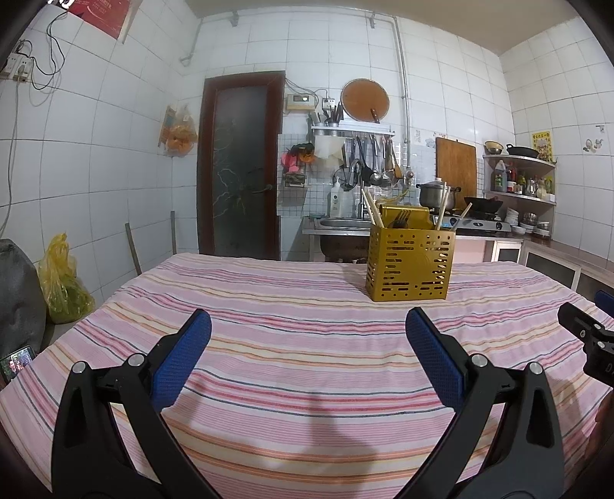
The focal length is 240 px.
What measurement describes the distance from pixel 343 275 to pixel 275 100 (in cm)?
154.6

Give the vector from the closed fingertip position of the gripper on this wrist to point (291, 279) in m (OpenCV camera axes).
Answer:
(-0.031, 0.037, 0.345)

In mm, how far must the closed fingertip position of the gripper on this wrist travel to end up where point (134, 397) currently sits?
101

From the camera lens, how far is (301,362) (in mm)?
239

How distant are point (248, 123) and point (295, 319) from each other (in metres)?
1.658

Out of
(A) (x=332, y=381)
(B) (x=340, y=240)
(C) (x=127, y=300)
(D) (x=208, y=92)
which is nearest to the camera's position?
(A) (x=332, y=381)

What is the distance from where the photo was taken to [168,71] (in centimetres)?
123.9

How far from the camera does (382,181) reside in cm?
154.0

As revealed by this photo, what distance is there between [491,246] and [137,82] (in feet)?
8.192

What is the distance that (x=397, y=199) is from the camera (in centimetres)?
162.2

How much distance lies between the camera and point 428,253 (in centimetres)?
37.8

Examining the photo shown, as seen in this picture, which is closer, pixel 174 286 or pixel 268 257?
pixel 174 286

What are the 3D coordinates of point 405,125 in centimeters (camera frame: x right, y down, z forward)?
(75.8, -91.3, 154.6)

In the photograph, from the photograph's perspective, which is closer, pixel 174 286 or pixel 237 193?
pixel 174 286

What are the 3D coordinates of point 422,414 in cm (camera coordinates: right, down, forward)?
(10.3, 15.2, 15.3)

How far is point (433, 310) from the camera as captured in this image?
0.347m

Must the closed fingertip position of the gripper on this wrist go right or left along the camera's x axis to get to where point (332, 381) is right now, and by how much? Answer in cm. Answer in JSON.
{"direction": "right", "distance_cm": 2.6}

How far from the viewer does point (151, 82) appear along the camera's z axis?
108.5 cm

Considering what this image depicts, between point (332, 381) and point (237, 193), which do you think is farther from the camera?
point (237, 193)

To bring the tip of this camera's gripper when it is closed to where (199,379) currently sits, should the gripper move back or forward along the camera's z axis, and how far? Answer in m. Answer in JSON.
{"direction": "forward", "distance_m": 0.063}

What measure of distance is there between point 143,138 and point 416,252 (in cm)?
167.4

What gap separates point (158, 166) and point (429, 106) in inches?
84.94

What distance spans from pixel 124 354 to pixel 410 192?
5.947ft

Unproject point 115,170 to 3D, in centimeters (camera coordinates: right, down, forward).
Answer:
(-109.2, -42.1, 97.1)

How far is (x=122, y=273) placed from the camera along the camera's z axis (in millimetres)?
1087

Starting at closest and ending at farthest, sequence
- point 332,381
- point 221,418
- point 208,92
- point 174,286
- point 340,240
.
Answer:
1. point 221,418
2. point 332,381
3. point 174,286
4. point 340,240
5. point 208,92

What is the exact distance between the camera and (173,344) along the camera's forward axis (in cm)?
7.3
